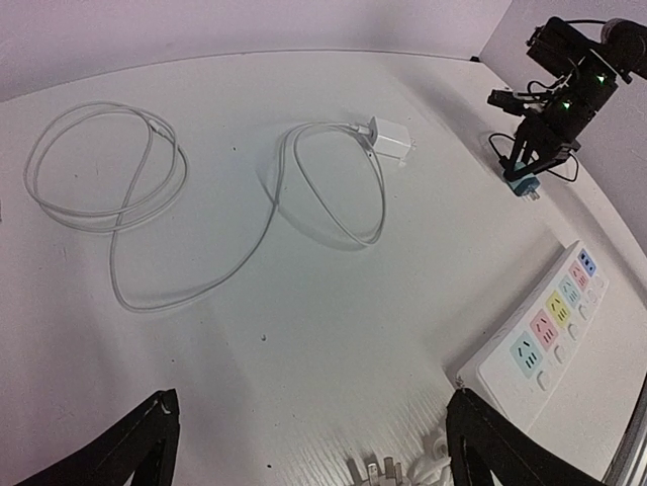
Prompt: Scanning this photo from top to bottom, which of the plug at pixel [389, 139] or the white power strip do you reach last?
A) the plug
B) the white power strip
Response: B) the white power strip

Prompt: Which side of the plug is the midpoint between the plug and the white power strip, left or right?
A) left
B) right
Response: B) right

Prompt: If the white power strip and the plug traded places in a tray, with the plug moving to where the white power strip is, which way in the image would the plug move, right or left?
A) right
B) left
Response: A) right

